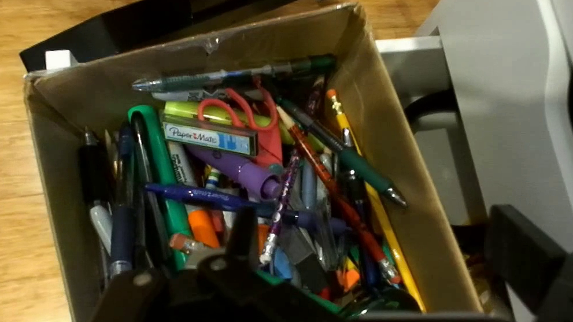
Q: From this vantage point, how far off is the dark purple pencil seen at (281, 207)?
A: about 26.6 centimeters
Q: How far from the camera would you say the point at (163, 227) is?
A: about 25.8 centimeters
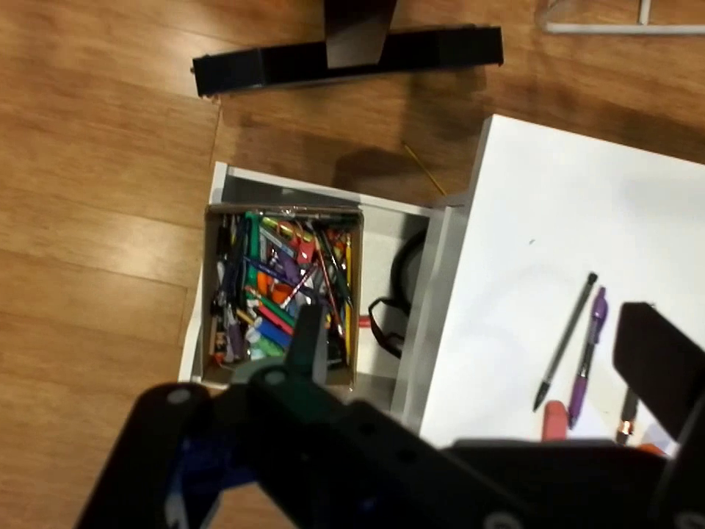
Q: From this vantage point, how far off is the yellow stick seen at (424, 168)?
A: about 123.8 centimeters
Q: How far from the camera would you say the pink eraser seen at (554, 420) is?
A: about 51.7 centimeters
